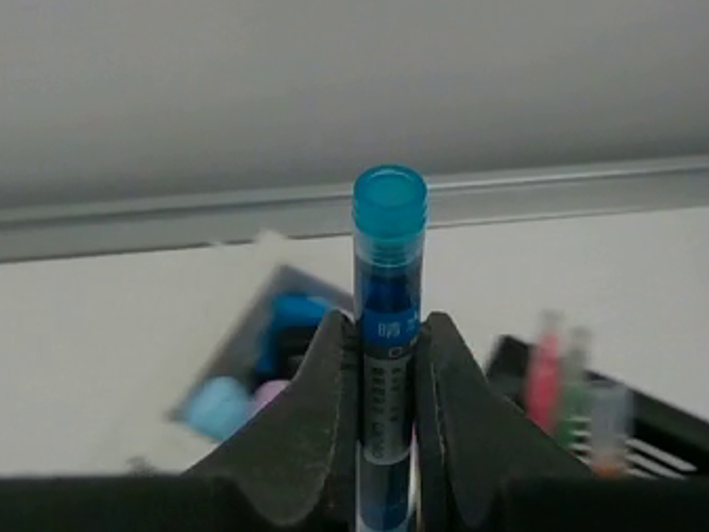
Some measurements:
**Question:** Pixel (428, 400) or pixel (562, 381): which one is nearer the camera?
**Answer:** Pixel (428, 400).

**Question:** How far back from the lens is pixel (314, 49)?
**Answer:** Around 46.6 cm.

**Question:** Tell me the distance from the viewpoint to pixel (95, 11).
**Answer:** Around 44.4 cm.

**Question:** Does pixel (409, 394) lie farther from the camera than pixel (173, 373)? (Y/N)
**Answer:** N.

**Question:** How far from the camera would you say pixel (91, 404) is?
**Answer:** Around 44.9 cm.

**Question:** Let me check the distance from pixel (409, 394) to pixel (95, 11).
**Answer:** Around 38.3 cm.

